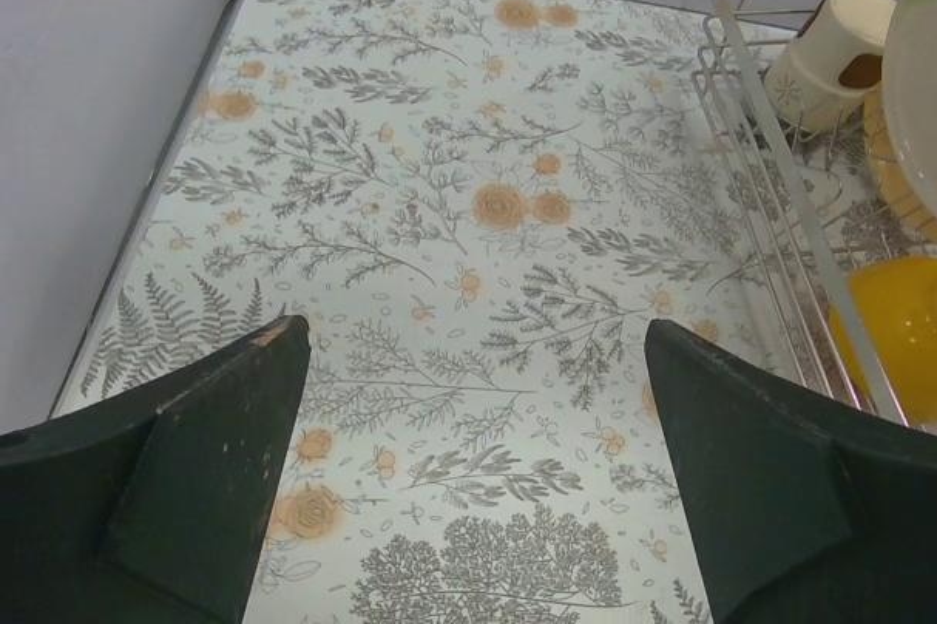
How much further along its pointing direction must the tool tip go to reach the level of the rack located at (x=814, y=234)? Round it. 0.15 metres
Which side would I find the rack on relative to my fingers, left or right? right
